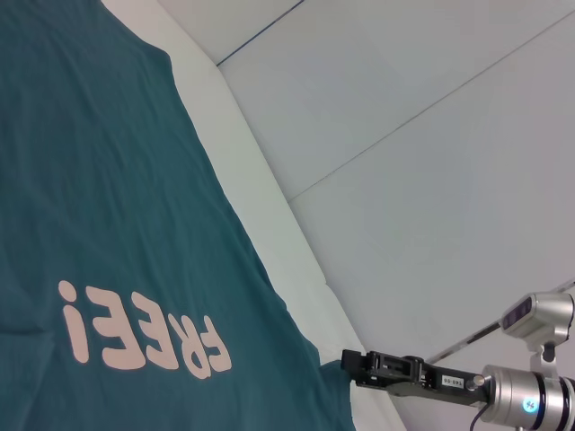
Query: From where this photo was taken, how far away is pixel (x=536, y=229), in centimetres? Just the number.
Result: 87.2
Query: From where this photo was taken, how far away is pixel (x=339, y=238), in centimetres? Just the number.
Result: 101.1
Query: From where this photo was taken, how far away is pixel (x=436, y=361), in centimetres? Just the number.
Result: 87.5
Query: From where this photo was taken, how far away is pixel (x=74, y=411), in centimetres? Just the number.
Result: 26.4
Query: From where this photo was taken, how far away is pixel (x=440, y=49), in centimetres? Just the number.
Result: 103.1
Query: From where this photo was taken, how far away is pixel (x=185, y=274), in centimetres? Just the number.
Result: 46.0
